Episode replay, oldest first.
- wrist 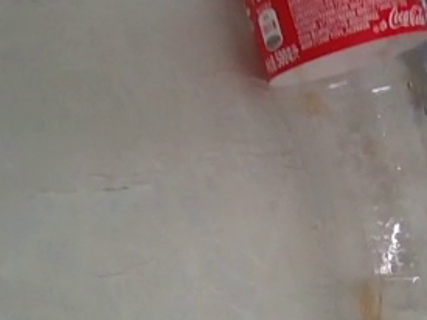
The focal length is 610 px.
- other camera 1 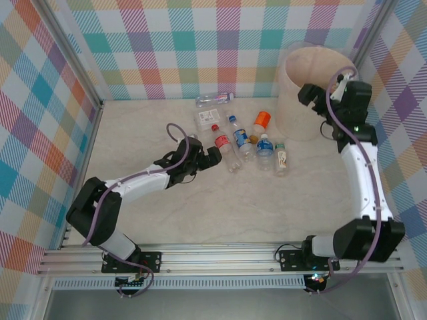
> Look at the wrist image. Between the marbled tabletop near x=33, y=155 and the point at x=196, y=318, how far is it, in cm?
7.5
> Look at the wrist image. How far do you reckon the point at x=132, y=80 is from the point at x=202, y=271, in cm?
7.0
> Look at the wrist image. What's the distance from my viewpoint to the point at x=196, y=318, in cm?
20.9
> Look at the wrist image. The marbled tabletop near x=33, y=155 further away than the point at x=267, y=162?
No
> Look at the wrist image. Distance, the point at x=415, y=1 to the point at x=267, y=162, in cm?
7.9
